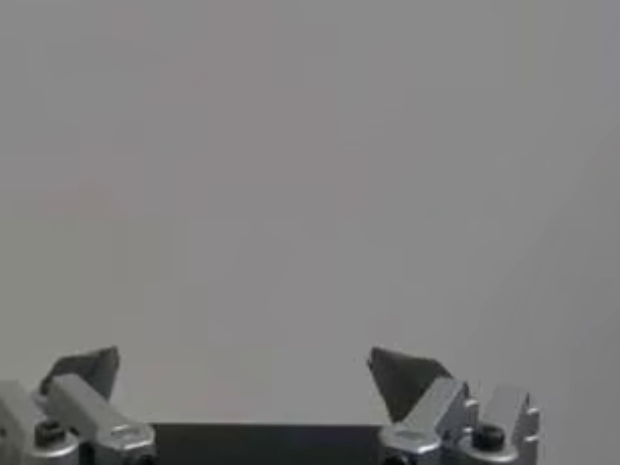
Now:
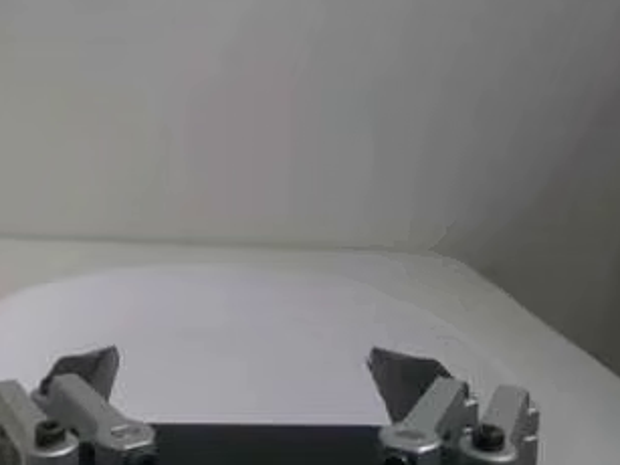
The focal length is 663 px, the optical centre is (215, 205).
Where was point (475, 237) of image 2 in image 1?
out of view
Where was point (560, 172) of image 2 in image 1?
out of view
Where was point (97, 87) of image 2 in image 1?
hidden
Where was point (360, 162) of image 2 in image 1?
out of view
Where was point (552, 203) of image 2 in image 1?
out of view
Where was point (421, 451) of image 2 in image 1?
on the gripper
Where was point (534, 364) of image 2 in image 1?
out of view
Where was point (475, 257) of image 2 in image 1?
out of view
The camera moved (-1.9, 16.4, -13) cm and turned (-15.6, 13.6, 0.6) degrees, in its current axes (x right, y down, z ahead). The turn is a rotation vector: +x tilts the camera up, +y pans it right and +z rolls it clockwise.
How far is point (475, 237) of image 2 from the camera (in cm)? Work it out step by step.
Same point in image 1: out of view, so can't triangulate
Estimated depth: about 68.7 cm
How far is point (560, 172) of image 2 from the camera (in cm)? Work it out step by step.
Same point in image 1: out of view, so can't triangulate
Estimated depth: about 67.4 cm
